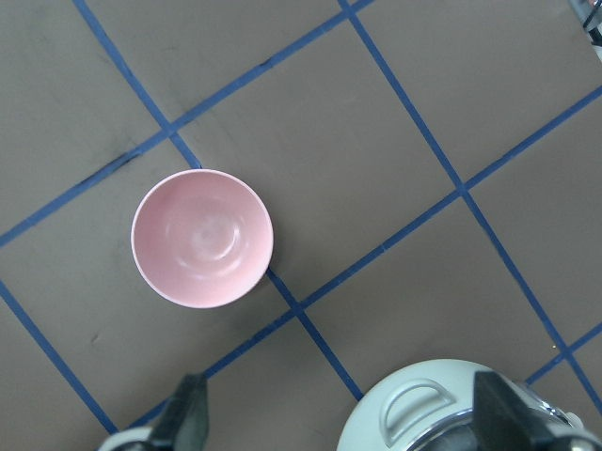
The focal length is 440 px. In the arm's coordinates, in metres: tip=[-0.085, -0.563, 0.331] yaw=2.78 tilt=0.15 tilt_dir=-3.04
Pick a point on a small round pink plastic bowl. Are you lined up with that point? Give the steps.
Small round pink plastic bowl: pixel (201, 227)
Where the gripper would land: (274, 268)
Error right in the picture ~ -0.077 m
Error up in the picture ~ 0.047 m
Picture right, in the arm's axes = (cos(yaw), sin(yaw)) = (cos(2.78), sin(2.78)) = (-0.935, 0.354)
Picture up, in the arm's axes = (-sin(yaw), cos(yaw)) = (-0.354, -0.935)
Move = error right * picture right + error up * picture up = -0.077 * (-0.935, 0.354) + 0.047 * (-0.354, -0.935) = (0.055, -0.071) m
Target = tip + move = (-0.085, -0.563) + (0.055, -0.071) = (-0.030, -0.634) m
Distance to move = sqrt(0.055**2 + (-0.071)**2) = 0.090 m
Lined up (within 0.02 m)? 0.090 >= 0.02, so no
